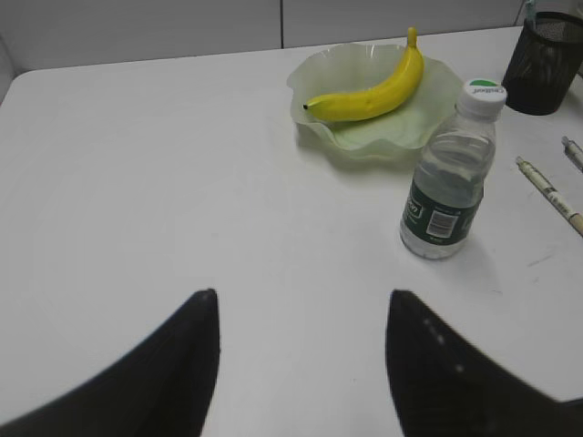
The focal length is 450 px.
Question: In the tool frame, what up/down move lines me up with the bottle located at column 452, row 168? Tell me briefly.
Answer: Go 28 mm down.

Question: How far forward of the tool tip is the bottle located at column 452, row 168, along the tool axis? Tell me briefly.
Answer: Around 235 mm to go.

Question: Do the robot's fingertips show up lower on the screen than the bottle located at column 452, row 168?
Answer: Yes.

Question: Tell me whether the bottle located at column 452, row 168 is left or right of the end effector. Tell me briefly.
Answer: Right, judging by the image.

